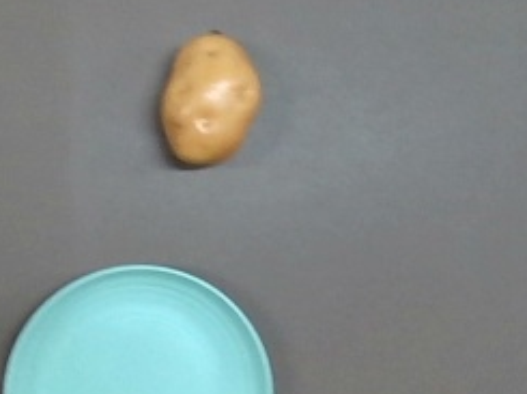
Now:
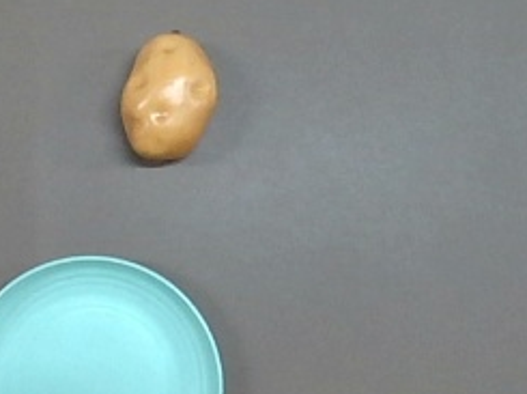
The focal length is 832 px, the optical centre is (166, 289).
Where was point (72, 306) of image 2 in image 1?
[115, 316]
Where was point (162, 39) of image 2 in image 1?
[204, 42]
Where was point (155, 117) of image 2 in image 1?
[201, 123]
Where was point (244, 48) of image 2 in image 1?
[281, 45]
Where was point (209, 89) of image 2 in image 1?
[253, 92]
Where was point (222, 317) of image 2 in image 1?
[266, 320]
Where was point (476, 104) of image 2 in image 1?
[513, 96]
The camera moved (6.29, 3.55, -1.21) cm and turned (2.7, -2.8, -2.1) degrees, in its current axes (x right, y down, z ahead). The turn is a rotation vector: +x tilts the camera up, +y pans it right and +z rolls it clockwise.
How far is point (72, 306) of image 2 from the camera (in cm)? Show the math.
In image 1: (115, 316)
Lens distortion: small
Without the rotation = (115, 316) rotated by (-2.7, 2.8, 2.1) degrees = (154, 354)
Parallax in x = 154 - 72 = 82 px
Pixels from centre = 154 - 166 = -12 px
Depth = (focal length · move right - pixels from centre · move ahead) / parallax = (832 · 6.29 - (-12) · (-1.21)) / 82 = (5233.28 - 14.52) / 82 = 5218.76 / 82 = 63.6 cm
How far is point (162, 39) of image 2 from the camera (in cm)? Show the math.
In image 1: (204, 42)
Lens distortion: small
Without the rotation = (204, 42) rotated by (-2.7, 2.8, 2.1) degrees = (252, 86)
Parallax in x = 252 - 162 = 90 px
Pixels from centre = 252 - 166 = 86 px
Depth = (focal length · move right - pixels from centre · move ahead) / parallax = (832 · 6.29 - 86 · (-1.21)) / 90 = (5233.28 - (-104.06)) / 90 = 5337.34 / 90 = 59.3 cm
